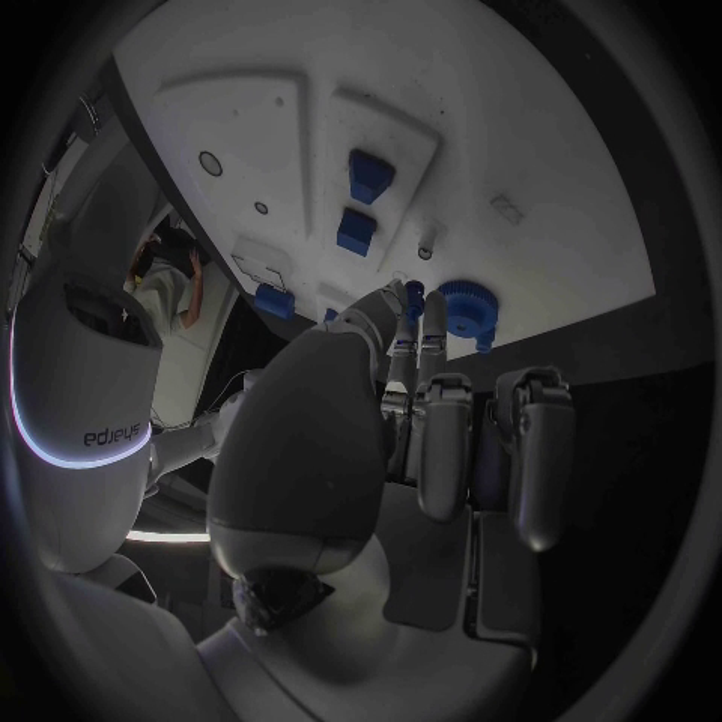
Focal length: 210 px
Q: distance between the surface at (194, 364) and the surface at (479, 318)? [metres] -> 1.672
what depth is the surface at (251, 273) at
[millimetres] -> 224
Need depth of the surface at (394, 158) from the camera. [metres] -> 0.079
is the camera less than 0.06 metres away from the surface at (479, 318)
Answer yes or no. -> No.
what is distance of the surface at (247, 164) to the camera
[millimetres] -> 97
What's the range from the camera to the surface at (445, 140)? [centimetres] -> 6.9
